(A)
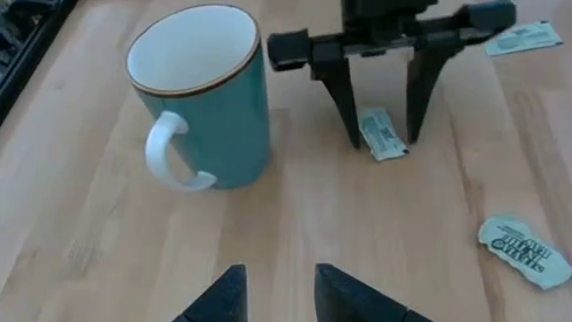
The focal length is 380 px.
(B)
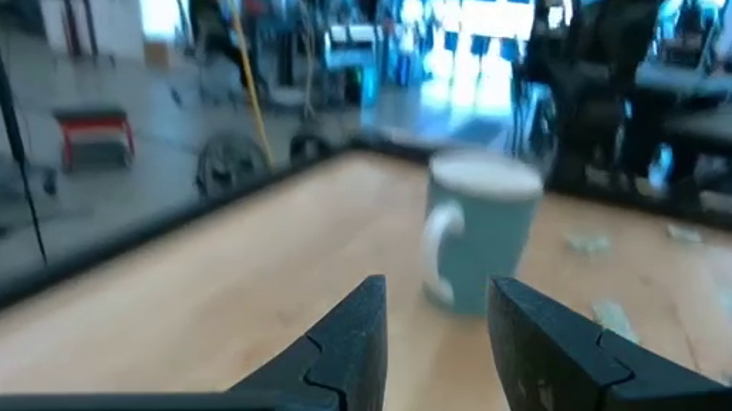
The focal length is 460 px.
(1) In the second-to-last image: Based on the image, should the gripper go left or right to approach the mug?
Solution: Left.
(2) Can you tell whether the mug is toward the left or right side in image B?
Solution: Right.
